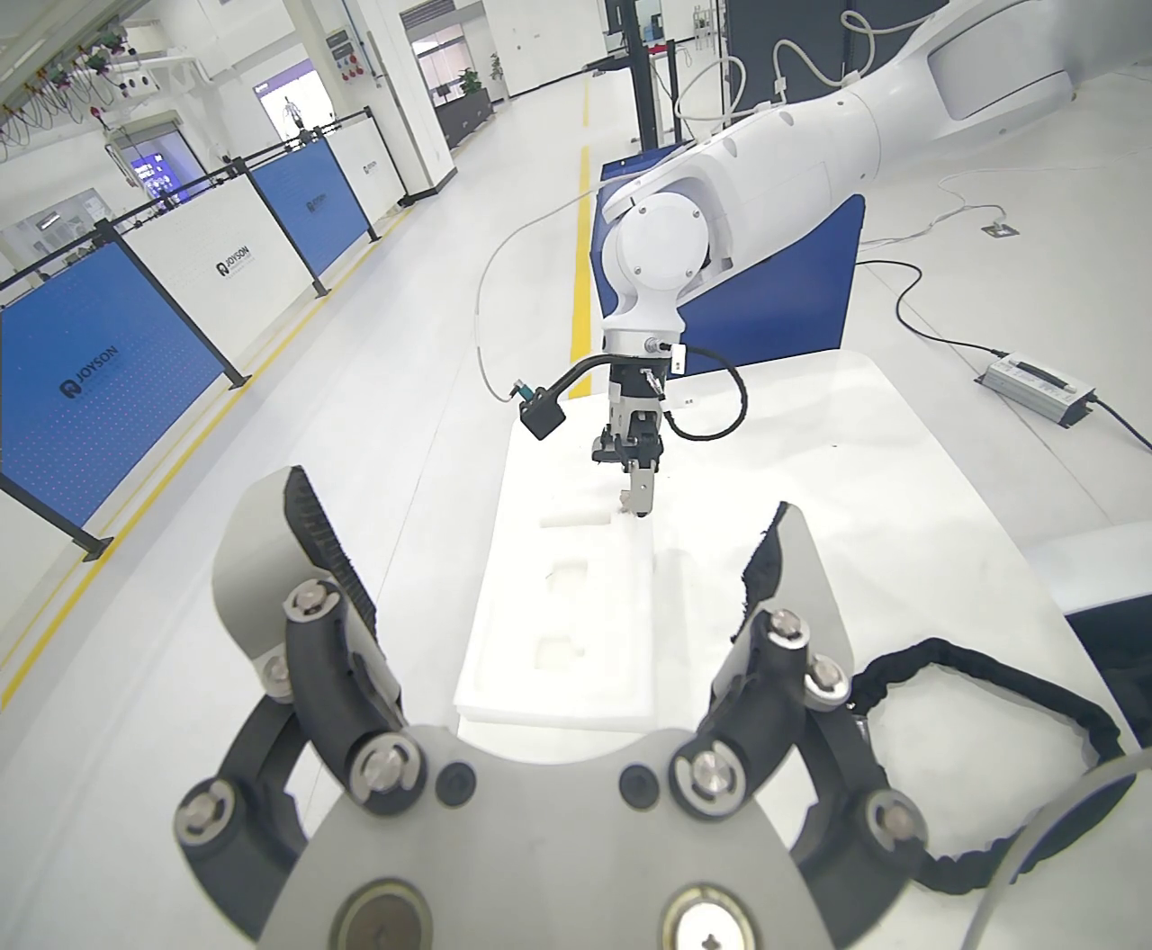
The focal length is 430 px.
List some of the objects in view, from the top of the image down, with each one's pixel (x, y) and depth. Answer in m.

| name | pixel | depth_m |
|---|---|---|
| green potted plant | [471, 83] | 6.020 |
| white partition panel | [359, 148] | 4.698 |
| blue partition panel | [310, 193] | 3.885 |
| white partition panel | [221, 255] | 2.990 |
| blue partition panel | [793, 302] | 0.705 |
| white foam block | [562, 635] | 0.459 |

